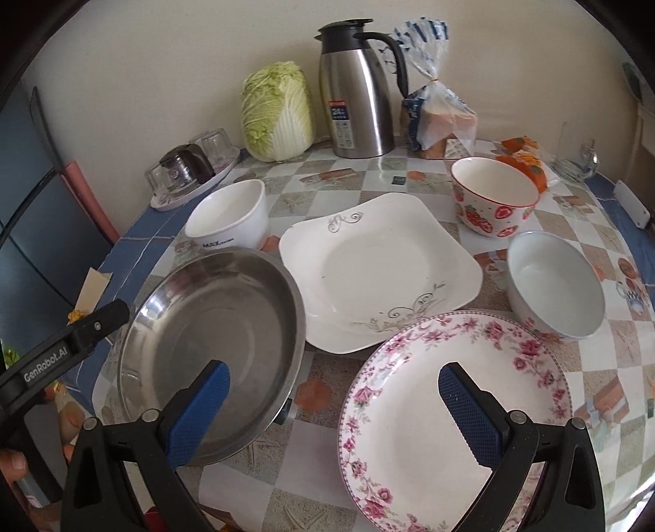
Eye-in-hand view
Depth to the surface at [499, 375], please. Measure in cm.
16.1 cm or so.
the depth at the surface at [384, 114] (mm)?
The camera is 365 mm from the surface at [384, 114].
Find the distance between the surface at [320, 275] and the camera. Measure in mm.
250 mm or so.
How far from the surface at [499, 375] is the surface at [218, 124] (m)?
It comes to 0.787 m.
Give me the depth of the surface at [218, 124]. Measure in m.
The depth is 0.538 m.
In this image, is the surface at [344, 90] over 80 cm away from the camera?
no
